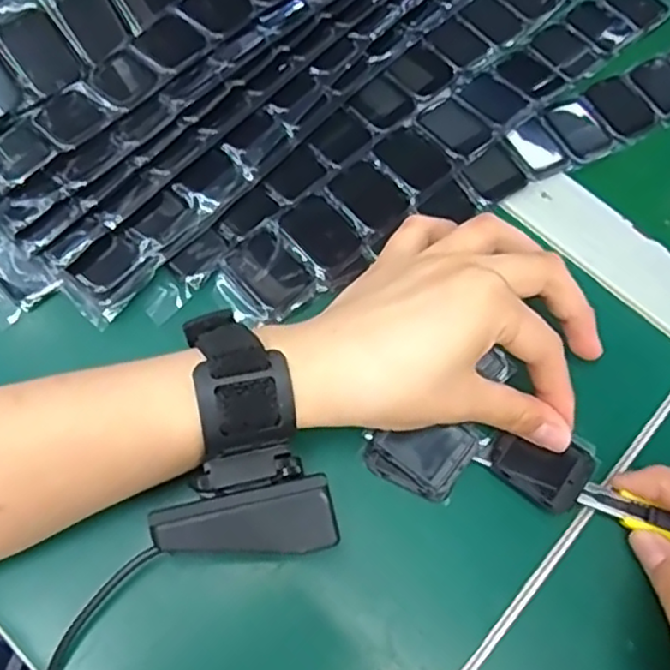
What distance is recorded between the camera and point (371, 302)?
0.276 m

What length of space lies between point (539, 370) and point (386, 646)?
132 mm

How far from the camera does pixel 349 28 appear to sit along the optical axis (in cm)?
37.2

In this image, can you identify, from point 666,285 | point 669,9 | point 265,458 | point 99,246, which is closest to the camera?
point 265,458

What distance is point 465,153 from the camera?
14.28 inches

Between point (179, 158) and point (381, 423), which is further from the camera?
point (179, 158)

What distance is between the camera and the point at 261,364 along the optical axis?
0.821 feet

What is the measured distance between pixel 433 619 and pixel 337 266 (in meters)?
0.163

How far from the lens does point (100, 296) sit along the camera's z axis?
0.310 meters

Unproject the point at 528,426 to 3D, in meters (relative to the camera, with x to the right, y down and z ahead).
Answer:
(0.084, 0.040, 0.297)

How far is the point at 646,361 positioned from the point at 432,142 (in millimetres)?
156

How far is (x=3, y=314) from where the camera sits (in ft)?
1.034

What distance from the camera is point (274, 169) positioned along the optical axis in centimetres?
34.3

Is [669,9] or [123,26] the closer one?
[123,26]

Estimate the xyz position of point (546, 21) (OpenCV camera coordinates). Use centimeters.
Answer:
(12.8, -19.1, 41.7)

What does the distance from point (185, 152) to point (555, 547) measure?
251mm

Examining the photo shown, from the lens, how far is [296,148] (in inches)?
13.73

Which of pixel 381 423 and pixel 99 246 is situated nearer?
pixel 381 423

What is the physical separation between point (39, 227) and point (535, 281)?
225 millimetres

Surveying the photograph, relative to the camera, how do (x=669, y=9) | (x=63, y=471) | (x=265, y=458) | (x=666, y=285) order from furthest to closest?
(x=669, y=9)
(x=666, y=285)
(x=265, y=458)
(x=63, y=471)

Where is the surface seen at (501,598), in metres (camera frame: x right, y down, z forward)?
(0.070, 0.111, 0.288)

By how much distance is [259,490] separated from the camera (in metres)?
0.261

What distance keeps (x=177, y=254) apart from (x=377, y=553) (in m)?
0.165
